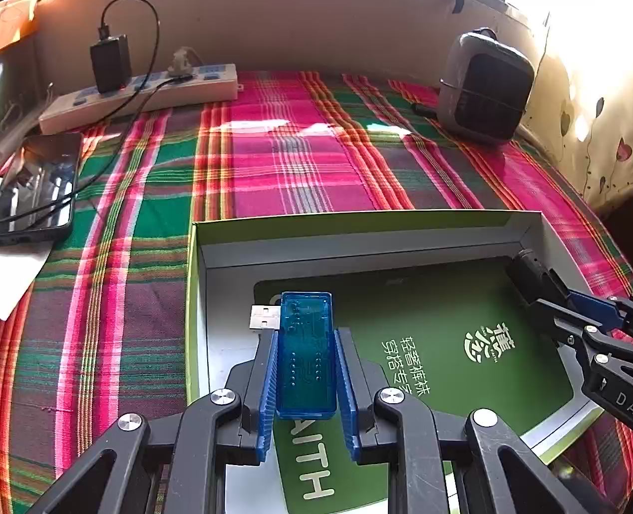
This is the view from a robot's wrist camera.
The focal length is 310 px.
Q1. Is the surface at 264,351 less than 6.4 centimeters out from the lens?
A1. No.

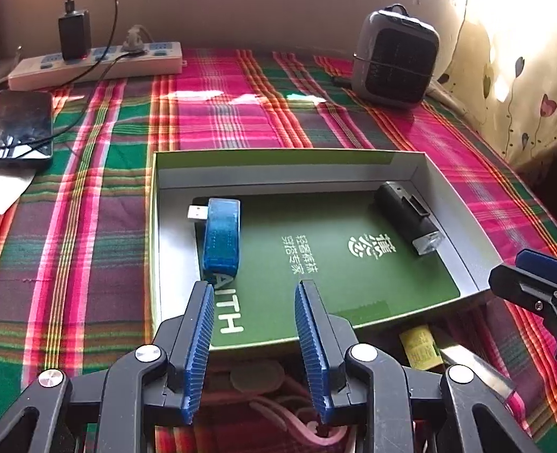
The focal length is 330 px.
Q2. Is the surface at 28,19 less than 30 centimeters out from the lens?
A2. No.

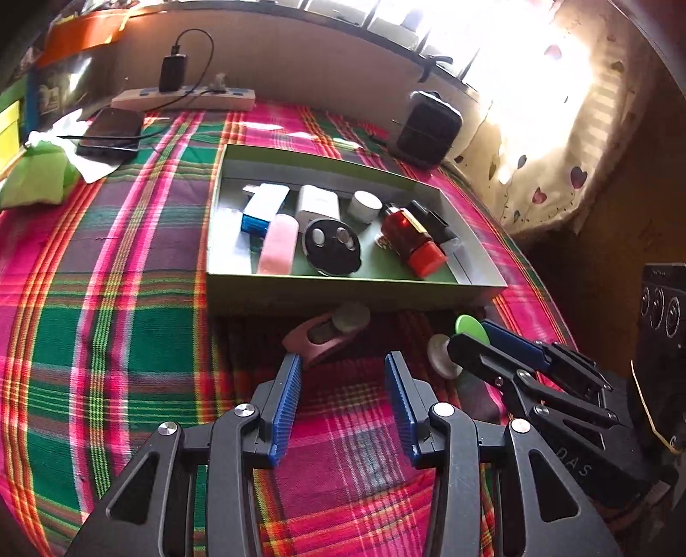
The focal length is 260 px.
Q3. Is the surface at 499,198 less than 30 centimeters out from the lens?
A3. No.

